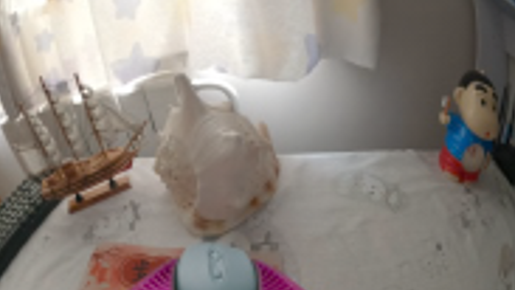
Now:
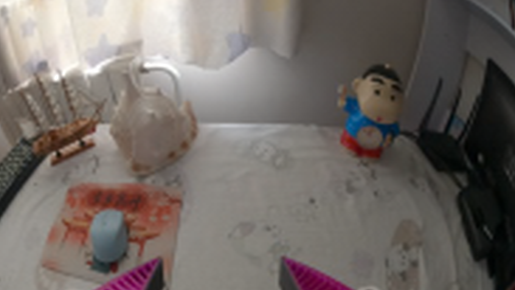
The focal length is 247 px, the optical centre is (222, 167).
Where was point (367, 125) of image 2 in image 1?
[472, 143]
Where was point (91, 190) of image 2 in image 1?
[129, 256]
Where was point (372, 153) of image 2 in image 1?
[473, 176]
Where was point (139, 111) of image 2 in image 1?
[207, 134]
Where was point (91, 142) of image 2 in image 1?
[126, 182]
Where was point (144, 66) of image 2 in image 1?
[192, 83]
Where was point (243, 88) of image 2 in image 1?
[312, 111]
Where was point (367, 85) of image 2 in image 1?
[471, 95]
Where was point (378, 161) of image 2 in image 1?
[477, 185]
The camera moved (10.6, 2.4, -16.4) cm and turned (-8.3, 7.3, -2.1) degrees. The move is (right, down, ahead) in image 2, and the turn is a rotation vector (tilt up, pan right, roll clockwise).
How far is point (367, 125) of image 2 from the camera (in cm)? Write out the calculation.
Same point in image 1: (472, 143)
Lens distortion: too large to triangulate
Depth: about 46.3 cm
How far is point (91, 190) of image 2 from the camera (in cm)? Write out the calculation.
Same point in image 1: (129, 256)
Lens distortion: too large to triangulate
Depth: about 45.9 cm
